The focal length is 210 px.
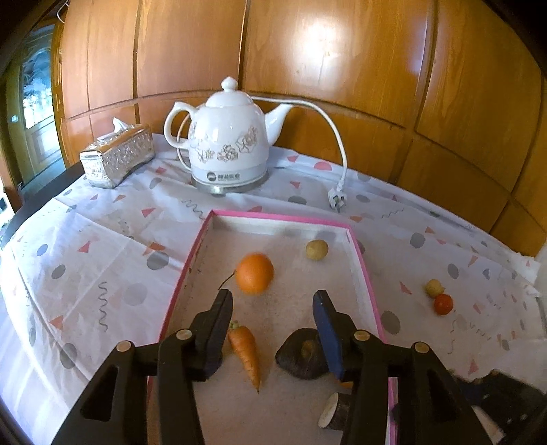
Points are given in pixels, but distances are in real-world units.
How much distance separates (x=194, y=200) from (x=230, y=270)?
0.511 feet

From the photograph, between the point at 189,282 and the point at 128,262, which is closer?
the point at 189,282

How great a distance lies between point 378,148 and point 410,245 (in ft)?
0.732

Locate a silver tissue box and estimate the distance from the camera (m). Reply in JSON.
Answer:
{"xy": [116, 159], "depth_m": 0.337}

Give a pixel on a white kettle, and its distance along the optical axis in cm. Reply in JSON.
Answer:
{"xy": [229, 144], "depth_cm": 29.6}

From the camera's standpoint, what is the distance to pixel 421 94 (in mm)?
268

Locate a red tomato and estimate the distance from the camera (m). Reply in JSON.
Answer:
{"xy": [443, 304], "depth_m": 0.199}

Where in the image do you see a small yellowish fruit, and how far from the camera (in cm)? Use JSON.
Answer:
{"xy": [317, 249], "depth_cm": 23.9}

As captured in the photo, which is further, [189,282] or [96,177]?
[96,177]

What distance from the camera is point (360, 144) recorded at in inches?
15.38

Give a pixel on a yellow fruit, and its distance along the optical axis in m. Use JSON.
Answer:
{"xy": [434, 288], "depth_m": 0.221}

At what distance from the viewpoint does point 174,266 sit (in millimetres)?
229

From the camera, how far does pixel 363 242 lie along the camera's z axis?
0.285 m

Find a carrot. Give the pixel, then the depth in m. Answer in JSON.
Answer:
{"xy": [245, 353], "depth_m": 0.150}

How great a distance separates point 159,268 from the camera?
22.3 centimetres

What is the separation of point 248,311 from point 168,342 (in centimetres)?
13.2

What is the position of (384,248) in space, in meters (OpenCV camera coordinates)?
(0.169, 0.015, 0.282)

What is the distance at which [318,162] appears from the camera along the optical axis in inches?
16.04

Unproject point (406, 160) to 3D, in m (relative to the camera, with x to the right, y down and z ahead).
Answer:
(0.299, -0.172, 0.373)

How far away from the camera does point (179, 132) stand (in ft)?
1.280

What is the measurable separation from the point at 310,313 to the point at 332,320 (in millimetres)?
119

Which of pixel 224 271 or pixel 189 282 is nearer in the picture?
pixel 189 282

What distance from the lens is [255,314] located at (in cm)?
19.4
